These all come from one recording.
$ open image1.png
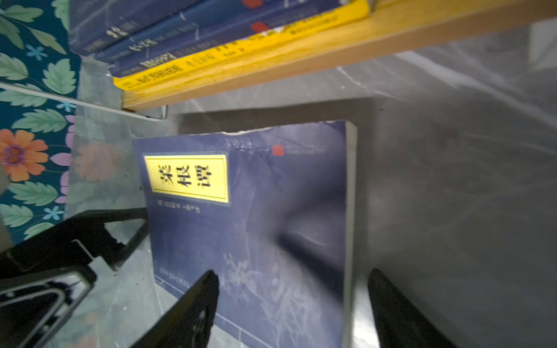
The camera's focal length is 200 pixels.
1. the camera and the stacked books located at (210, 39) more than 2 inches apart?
yes
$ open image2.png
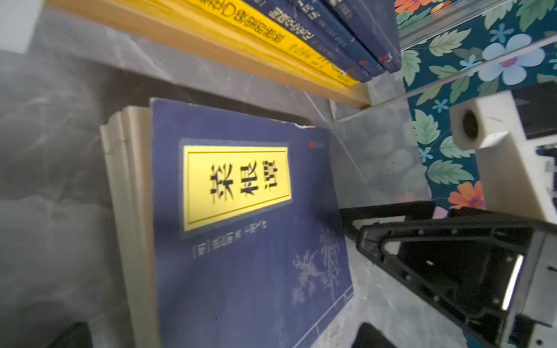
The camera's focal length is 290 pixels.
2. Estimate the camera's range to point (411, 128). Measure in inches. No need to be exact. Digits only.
25
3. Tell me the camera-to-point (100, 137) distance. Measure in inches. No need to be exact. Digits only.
4
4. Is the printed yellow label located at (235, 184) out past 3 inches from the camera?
yes
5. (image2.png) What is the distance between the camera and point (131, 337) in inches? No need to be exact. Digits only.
4
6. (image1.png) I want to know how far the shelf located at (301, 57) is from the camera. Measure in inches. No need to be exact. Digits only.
3
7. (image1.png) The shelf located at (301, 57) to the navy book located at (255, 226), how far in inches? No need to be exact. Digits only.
3
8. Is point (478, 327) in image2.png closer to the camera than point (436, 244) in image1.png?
no
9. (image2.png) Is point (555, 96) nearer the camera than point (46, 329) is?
no
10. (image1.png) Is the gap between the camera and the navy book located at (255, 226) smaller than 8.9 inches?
yes
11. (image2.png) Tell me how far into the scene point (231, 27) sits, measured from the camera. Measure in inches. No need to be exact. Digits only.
5
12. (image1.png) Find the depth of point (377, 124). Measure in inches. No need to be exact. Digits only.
4
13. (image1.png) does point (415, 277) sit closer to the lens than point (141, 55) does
yes
